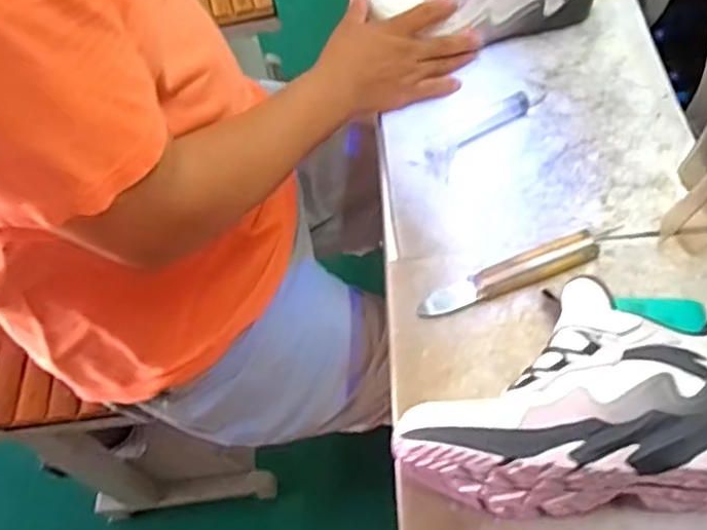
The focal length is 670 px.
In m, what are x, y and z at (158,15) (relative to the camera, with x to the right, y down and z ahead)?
(-0.169, -0.219, 0.592)

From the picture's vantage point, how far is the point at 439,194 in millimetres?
630

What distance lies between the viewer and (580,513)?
0.472 metres

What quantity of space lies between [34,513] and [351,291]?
67.6 cm

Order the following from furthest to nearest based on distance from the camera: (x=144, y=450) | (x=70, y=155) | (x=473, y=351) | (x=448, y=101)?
(x=144, y=450) > (x=448, y=101) > (x=473, y=351) > (x=70, y=155)

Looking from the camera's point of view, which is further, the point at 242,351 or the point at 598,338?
the point at 242,351

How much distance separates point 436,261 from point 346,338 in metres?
0.235

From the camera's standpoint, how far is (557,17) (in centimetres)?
70.1

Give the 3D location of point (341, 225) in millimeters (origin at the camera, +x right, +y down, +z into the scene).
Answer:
(-15, -57, 946)

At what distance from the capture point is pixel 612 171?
0.621 m

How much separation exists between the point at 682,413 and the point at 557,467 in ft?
0.322

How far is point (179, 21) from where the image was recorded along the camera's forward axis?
0.624 metres

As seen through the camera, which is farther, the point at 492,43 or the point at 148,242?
the point at 492,43

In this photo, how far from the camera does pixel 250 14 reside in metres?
1.162

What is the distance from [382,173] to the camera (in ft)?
2.146

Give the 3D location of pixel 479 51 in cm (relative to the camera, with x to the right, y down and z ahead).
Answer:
(13.7, -23.3, 71.2)

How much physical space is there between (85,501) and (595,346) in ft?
3.197

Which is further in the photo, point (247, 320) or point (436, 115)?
point (247, 320)

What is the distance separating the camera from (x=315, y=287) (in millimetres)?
789

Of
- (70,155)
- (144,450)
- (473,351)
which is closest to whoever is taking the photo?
(70,155)

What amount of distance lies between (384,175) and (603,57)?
10.96 inches

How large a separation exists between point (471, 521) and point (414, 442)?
0.088 metres

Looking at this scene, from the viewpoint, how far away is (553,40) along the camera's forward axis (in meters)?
0.717
